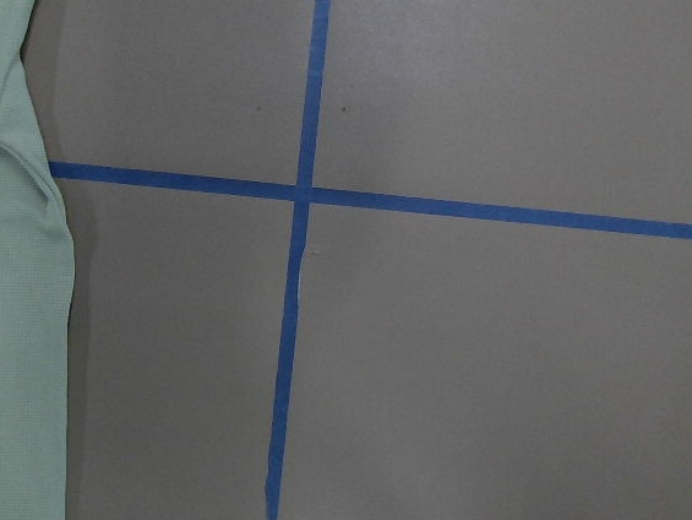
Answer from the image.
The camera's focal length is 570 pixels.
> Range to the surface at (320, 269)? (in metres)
approx. 0.366m
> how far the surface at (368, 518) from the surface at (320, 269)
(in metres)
approx. 0.165m
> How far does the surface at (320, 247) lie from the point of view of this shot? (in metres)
approx. 0.366m
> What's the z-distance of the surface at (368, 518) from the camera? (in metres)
approx. 0.370m
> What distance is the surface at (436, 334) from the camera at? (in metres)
approx. 0.373m
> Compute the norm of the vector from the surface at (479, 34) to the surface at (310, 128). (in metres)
approx. 0.127m
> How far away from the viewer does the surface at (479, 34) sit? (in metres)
approx. 0.373m
